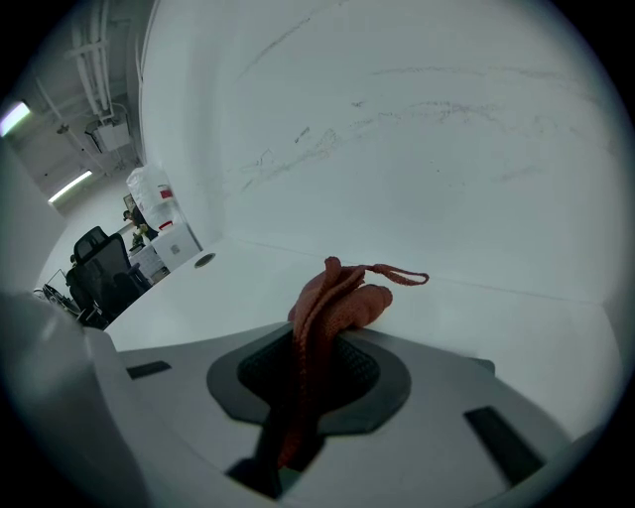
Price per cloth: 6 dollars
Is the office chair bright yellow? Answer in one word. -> Black.
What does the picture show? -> A fisheye view of a gripper with a reddish-brown cloth at its tip, in front of a white surface, with an office chair and boxes off to the left.
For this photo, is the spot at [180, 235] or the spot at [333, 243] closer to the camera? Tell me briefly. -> The spot at [333, 243], by the look of it.
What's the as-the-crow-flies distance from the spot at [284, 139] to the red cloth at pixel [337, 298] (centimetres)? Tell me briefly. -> approx 19.2 cm
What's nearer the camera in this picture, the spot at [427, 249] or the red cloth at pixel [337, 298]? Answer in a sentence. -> The red cloth at pixel [337, 298] is closest.
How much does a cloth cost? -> A cloth costs 6 dollars.
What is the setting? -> It looks like a white desk in an office.
